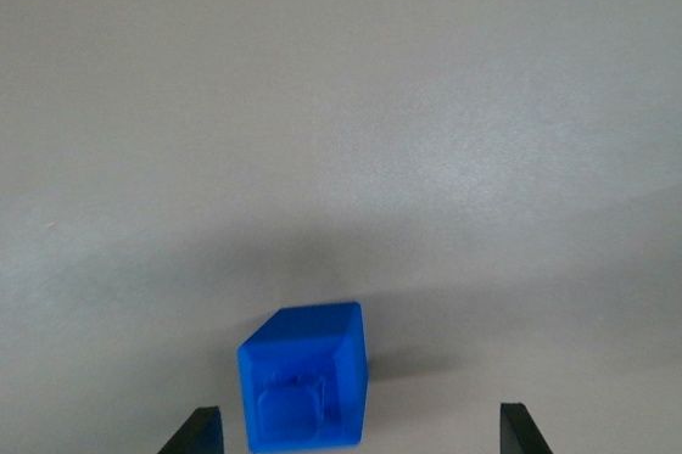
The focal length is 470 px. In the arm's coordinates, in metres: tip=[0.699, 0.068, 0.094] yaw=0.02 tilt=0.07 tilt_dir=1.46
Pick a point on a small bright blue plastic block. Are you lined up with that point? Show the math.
Small bright blue plastic block: pixel (305, 364)
Going straight down, the gripper lands at: (376, 327)
Gap right in the picture ≈ -0.026 m
Gap up in the picture ≈ 0.003 m
Picture right, in the arm's axes = (cos(yaw), sin(yaw)) = (cos(0.02), sin(0.02)) = (1.000, 0.020)
Picture up, in the arm's axes = (-sin(yaw), cos(yaw)) = (-0.020, 1.000)
Move = gap right * picture right + gap up * picture up = -0.026 * (1.000, 0.020) + 0.003 * (-0.020, 1.000) = (-0.026, 0.002) m
Target = tip + move = (0.699, 0.068) + (-0.026, 0.002) = (0.673, 0.070) m
Length of the move = sqrt((-0.026)^2 + 0.002^2) = 0.026 m
Lined up (within 0.02 m)? 0.026 >= 0.02, so no
